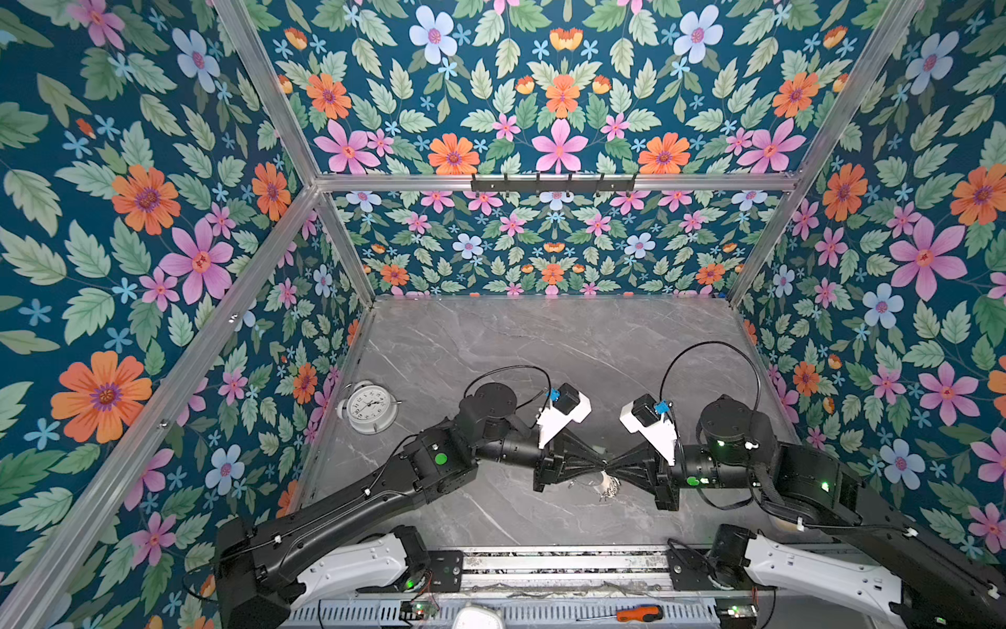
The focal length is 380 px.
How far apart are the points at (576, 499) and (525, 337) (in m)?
0.472
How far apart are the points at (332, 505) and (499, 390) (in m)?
0.235
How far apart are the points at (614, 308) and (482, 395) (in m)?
0.792
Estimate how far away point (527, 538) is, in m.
0.799
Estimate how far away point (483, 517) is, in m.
0.825
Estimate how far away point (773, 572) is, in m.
0.600
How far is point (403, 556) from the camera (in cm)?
63.2
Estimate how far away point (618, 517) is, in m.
0.825
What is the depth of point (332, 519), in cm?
43.7
